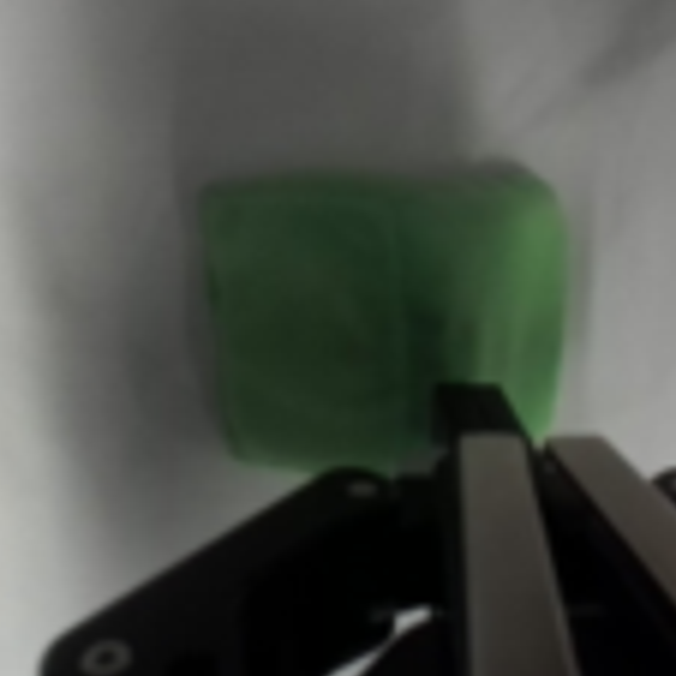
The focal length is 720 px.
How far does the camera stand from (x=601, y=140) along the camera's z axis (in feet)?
0.67

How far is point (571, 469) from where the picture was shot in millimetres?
110

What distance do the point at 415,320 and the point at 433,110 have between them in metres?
0.06

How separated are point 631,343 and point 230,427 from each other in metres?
0.12

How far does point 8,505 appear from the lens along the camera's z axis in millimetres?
207

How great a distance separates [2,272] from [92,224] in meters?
0.03

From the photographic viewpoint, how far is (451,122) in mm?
195

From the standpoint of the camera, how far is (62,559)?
8.43 inches

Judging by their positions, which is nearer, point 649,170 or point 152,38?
point 152,38

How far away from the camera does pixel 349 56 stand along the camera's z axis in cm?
18.7

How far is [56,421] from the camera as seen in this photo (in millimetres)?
203

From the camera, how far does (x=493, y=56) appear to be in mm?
192

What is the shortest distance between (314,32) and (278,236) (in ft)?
0.18

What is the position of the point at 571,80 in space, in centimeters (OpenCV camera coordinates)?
(6.4, -7.0, 19.7)

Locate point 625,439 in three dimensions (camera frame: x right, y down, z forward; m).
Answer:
(0.091, 0.032, 0.231)

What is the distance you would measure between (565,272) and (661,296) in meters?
0.04

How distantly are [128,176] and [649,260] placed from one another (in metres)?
0.15

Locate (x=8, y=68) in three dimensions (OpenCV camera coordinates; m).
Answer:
(-0.081, -0.066, 0.176)

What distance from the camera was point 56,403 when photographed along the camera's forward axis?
201 mm

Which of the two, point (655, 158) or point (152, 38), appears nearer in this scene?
point (152, 38)
